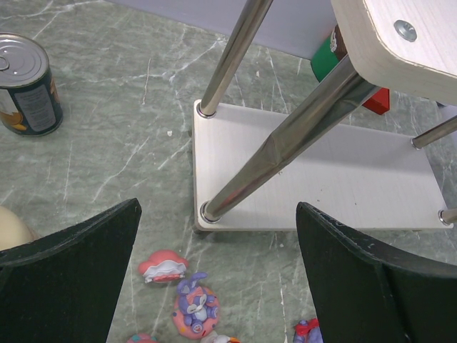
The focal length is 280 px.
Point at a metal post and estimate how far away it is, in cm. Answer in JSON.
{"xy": [253, 14], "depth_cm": 27.5}
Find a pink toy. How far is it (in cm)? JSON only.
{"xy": [164, 267], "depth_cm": 32.1}
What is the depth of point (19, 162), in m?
0.364
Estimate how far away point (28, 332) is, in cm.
7.2
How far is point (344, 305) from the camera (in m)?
0.086
